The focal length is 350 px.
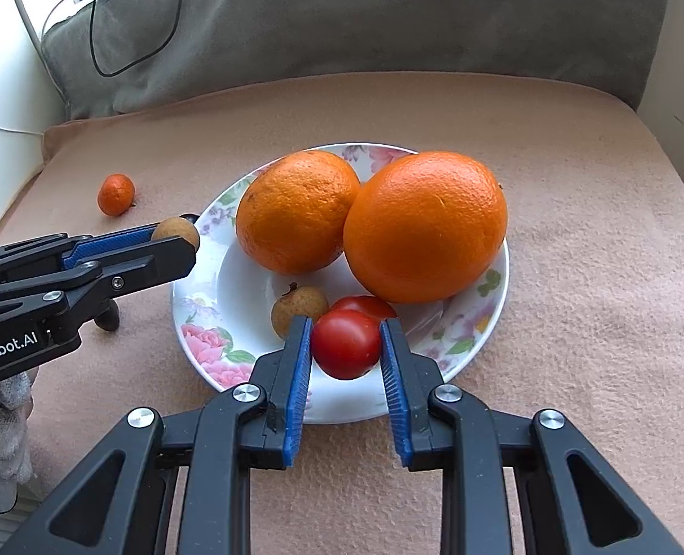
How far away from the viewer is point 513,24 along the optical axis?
0.229 meters

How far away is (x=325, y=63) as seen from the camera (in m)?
0.309

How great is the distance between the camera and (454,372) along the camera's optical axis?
0.418 feet

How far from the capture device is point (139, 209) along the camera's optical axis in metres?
0.277

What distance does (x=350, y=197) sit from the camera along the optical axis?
0.533 ft

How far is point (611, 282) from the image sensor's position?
0.526 ft

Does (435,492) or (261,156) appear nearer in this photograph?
(435,492)

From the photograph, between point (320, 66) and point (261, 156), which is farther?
point (320, 66)

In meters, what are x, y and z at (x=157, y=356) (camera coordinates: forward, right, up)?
(0.188, -0.112, -0.051)

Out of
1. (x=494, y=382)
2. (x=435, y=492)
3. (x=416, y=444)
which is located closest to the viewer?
(x=416, y=444)

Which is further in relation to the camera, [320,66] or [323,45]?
[320,66]

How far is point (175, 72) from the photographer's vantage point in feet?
1.044

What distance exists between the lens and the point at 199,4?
10.02 inches

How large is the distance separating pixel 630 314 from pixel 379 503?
164 millimetres

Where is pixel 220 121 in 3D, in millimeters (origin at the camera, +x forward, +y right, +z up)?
(334, -133, 166)

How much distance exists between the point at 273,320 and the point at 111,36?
0.417 m

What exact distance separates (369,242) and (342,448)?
0.093 meters

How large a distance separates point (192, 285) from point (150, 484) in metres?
0.139

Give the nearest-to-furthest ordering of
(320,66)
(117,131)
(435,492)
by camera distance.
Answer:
(435,492)
(320,66)
(117,131)

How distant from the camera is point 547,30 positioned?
22.2cm

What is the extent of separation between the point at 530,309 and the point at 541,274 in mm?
25

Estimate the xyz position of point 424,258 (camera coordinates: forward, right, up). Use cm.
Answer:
(13.1, 3.2, 0.7)

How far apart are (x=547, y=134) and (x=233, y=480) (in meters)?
0.306
